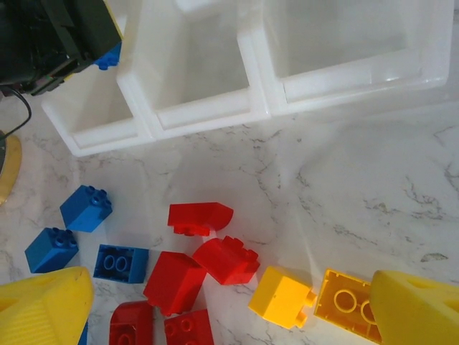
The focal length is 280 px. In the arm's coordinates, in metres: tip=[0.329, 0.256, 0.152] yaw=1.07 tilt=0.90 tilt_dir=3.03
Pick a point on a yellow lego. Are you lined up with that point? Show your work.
Yellow lego: pixel (281, 296)
Going straight down, the gripper lands at: (307, 286)
Gap right in the picture ≈ -0.015 m
Gap up in the picture ≈ -0.006 m
Picture right, in the arm's axes = (cos(yaw), sin(yaw)) = (cos(1.07), sin(1.07)) = (0.480, 0.877)
Picture up, in the arm's axes = (-sin(yaw), cos(yaw)) = (-0.877, 0.480)
Move = gap right × picture right + gap up × picture up = -0.015 × (0.480, 0.877) + (-0.006) × (-0.877, 0.480) = (-0.002, -0.016) m
New position = tip + move = (0.329, 0.256) + (-0.002, -0.016) = (0.327, 0.240) m
Distance to move = √((-0.002)² + (-0.016)²) = 0.016 m
Lined up (within 0.02 m)? 0.016 < 0.02, so yes
